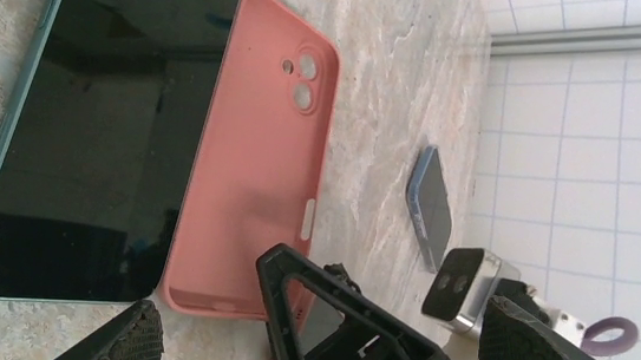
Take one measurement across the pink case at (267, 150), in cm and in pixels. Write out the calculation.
True size ≈ 15.6 cm
Opposite edges: (220, 316), (304, 20)
Apparent size = √((304 − 220)² + (316 − 20)²) = 308 px
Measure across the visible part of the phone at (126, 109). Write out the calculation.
True size ≈ 7.0 cm
Opposite edges: (21, 70), (199, 137)
Apparent size = √((199 − 21)² + (137 − 70)²) = 190 px
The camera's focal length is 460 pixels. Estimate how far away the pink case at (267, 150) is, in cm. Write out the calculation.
Depth = focal length × true size / apparent size = 460 × 15.6 / 308 = 23.3 cm
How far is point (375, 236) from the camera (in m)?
0.388
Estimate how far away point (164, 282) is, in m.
0.188
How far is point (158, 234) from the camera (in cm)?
17.8
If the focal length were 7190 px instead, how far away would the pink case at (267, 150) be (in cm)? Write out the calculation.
Depth = focal length × true size / apparent size = 7190 × 15.6 / 308 = 364.2 cm
